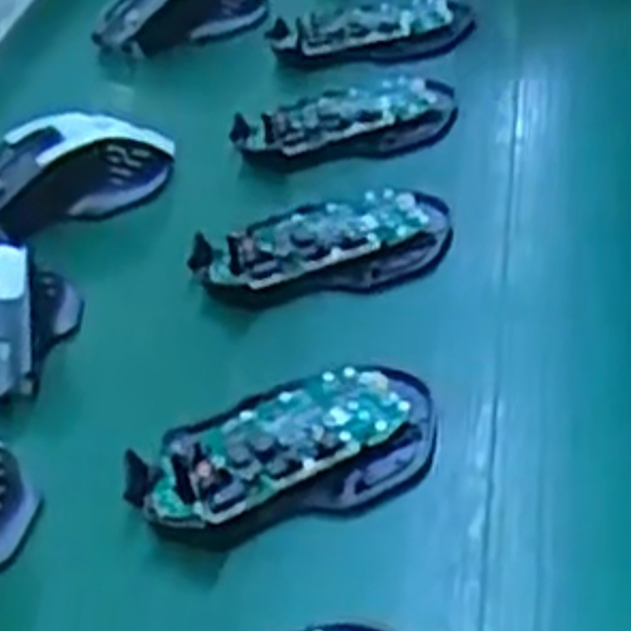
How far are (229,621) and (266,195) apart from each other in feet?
0.896

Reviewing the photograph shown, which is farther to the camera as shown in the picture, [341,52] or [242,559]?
[341,52]

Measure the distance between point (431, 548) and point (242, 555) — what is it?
6.4 cm

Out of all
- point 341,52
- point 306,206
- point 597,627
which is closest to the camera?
point 597,627

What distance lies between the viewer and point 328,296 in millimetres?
605

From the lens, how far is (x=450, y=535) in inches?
19.37

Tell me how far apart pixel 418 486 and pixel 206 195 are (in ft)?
0.814

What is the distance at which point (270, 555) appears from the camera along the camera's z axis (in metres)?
0.489

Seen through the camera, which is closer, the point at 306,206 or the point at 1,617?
the point at 1,617

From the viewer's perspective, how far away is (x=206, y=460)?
50.2cm

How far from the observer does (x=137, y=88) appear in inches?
32.50

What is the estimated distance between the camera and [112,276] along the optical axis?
670 mm

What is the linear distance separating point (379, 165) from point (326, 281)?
0.329 feet

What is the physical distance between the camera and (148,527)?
19.71 inches

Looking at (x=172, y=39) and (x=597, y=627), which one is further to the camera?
(x=172, y=39)

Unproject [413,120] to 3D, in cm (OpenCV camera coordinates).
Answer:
(5.0, -9.9, 72.3)

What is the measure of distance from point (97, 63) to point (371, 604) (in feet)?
1.571

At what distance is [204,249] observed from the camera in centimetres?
63.1

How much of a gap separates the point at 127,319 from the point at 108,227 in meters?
0.079

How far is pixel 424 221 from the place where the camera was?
0.642m

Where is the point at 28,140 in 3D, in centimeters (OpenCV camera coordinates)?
(-14.3, -8.7, 70.3)

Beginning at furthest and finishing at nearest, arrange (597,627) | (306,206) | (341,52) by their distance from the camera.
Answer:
(341,52), (306,206), (597,627)

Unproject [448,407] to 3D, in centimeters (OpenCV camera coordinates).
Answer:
(5.0, 3.4, 54.2)
